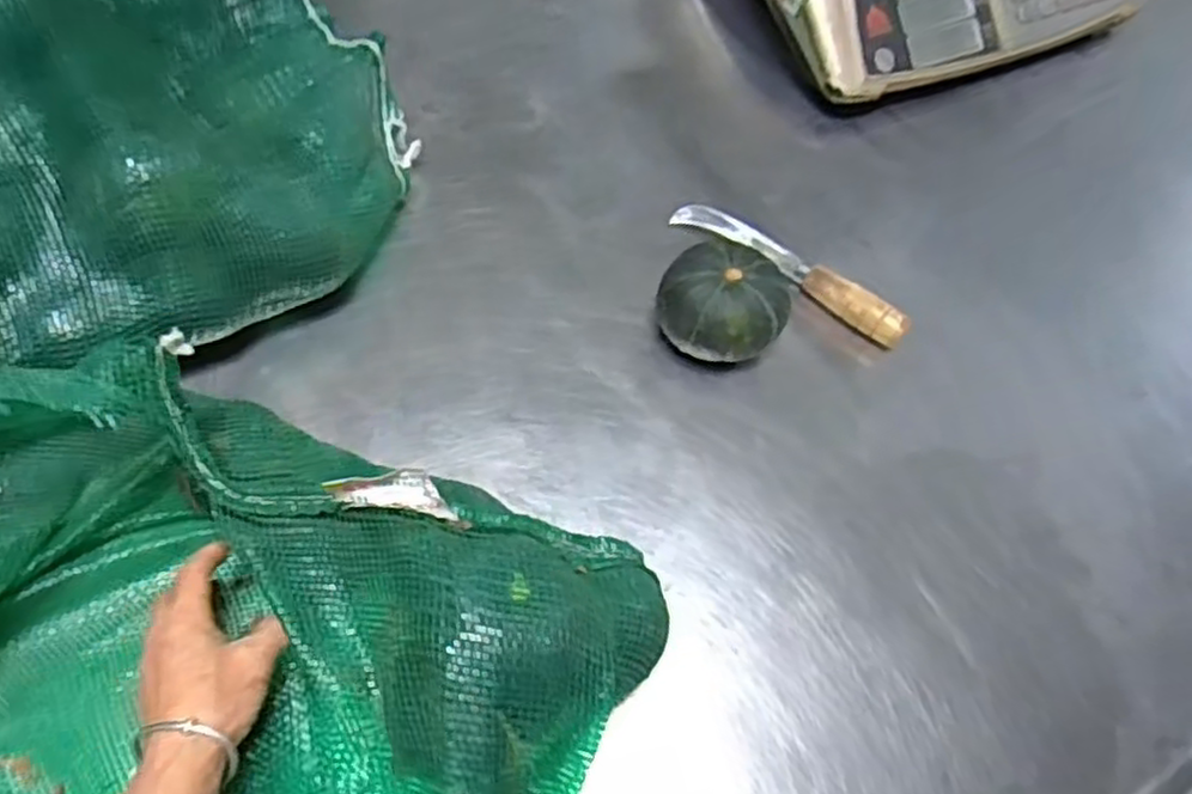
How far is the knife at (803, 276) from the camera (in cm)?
67.3
